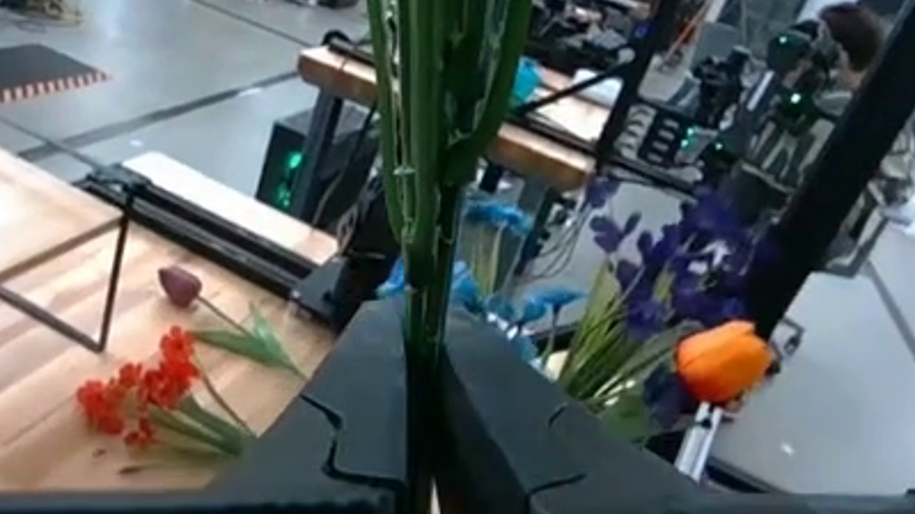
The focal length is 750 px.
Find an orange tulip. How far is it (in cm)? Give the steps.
Position in the image: (723, 356)
Edge pixels: (684, 381), (764, 341)
Span in the image = sqrt((764 - 684)^2 + (381 - 341)^2) = 89 px
Actual span: about 4.4 cm
Depth = focal length * actual span / span in the image = 750 * 4.4 / 89 = 37.1 cm
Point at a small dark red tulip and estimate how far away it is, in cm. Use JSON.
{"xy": [177, 281], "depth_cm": 78.3}
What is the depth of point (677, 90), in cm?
248.1
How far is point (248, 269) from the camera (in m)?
0.874
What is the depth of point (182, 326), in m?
0.755
